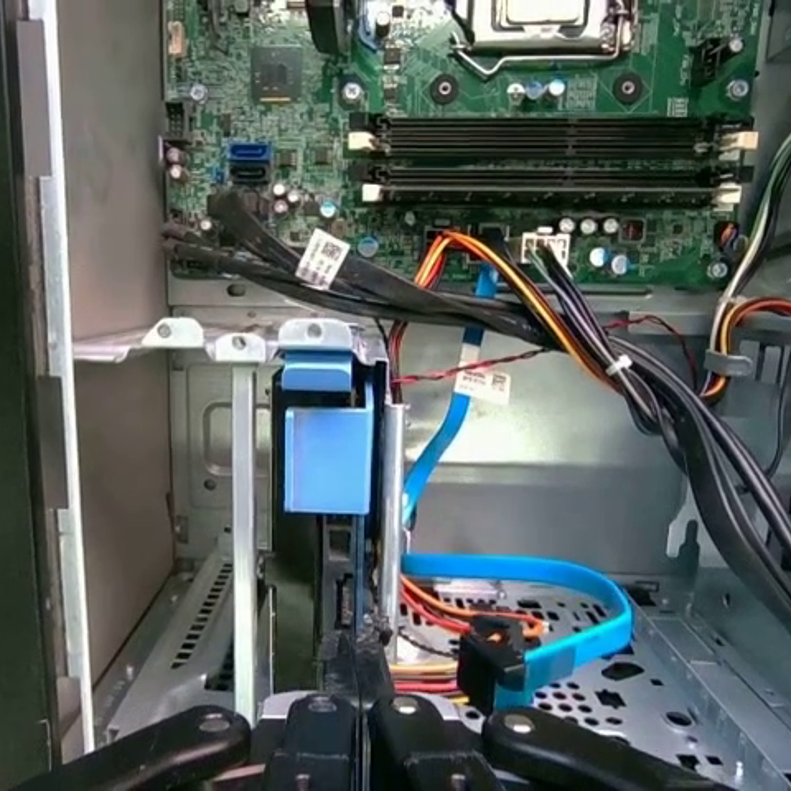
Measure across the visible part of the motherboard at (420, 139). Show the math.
Actual size ≈ 23.7 cm
Edges: (163, 136), (753, 145)
Size in the image = √((753 - 163)² + (145 - 136)²) = 590 px
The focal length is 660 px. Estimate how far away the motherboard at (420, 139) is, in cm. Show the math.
Distance from the camera = focal length × actual size / size in the image = 660 × 23.7 / 590 = 26.5 cm
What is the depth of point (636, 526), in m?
0.316
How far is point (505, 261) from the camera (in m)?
0.241
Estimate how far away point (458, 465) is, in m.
0.318
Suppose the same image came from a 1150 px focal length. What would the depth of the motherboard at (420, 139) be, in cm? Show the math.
Distance from the camera = focal length × actual size / size in the image = 1150 × 23.7 / 590 = 46.2 cm
